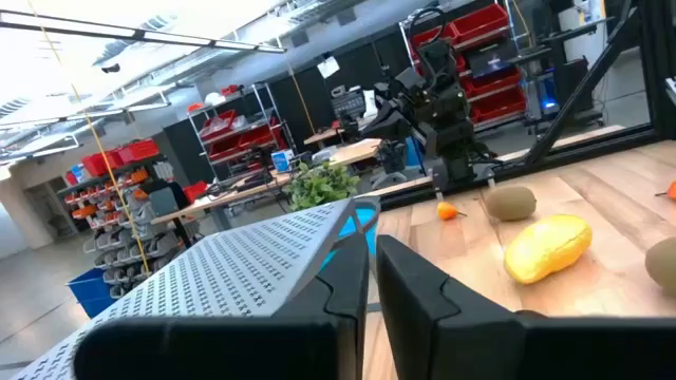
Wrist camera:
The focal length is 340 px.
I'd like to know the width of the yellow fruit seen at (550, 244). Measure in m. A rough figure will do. About 0.06 m
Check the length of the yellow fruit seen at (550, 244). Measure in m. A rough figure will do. About 0.11 m
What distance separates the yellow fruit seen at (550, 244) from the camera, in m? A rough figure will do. About 0.38 m
